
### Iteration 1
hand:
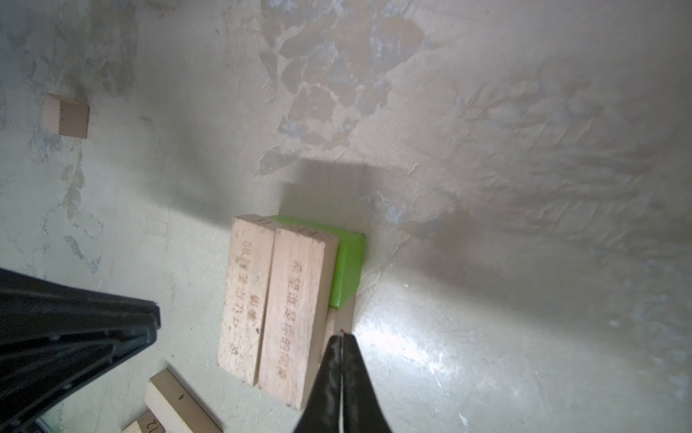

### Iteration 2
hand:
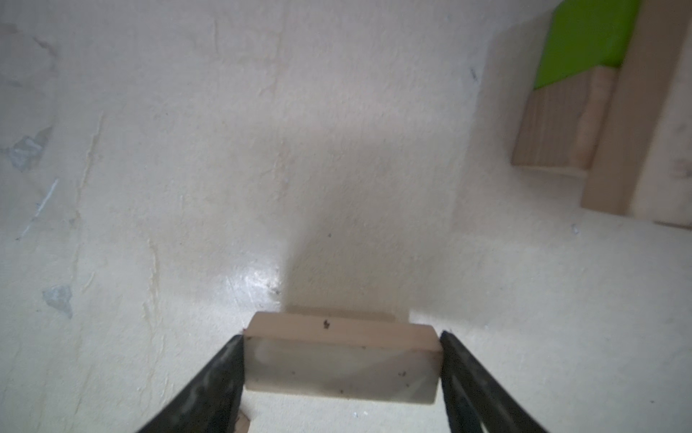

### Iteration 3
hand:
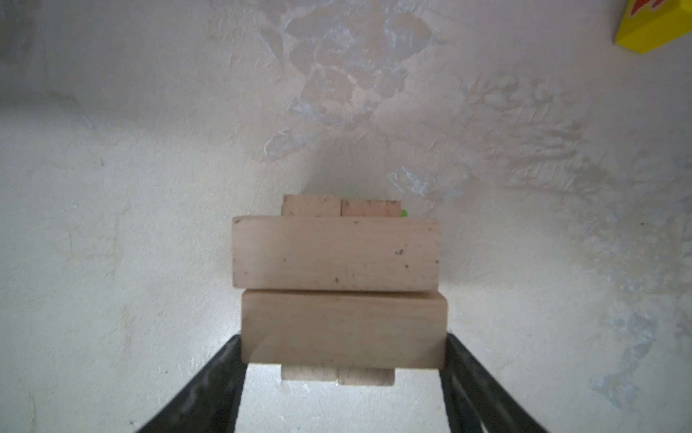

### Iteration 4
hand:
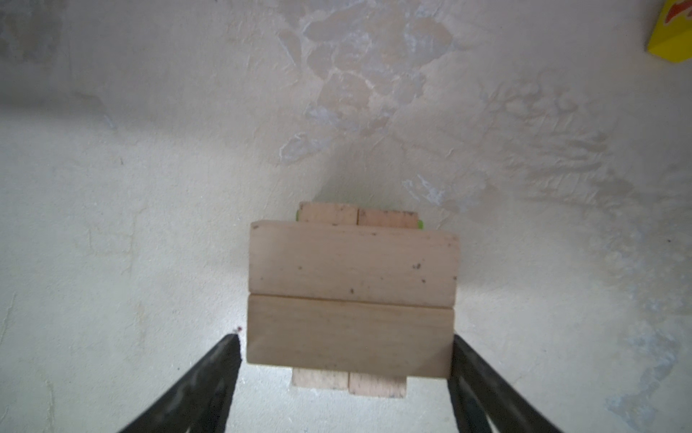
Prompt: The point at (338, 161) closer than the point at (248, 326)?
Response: No.

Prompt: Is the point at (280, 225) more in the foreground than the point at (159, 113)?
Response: Yes.

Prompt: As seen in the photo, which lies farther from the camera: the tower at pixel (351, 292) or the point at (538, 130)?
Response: The point at (538, 130).

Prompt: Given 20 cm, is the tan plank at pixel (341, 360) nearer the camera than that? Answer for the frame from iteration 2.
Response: Yes.

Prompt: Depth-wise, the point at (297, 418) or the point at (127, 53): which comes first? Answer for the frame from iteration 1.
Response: The point at (297, 418).

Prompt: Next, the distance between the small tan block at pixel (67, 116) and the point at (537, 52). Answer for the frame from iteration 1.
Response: Approximately 35.1 cm.

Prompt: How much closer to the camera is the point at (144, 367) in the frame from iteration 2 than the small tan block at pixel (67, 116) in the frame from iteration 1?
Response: 8.8 cm.

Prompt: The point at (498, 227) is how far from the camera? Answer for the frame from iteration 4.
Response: Approximately 14.2 cm.

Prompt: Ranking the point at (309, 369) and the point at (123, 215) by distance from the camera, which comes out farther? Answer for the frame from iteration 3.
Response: The point at (123, 215).

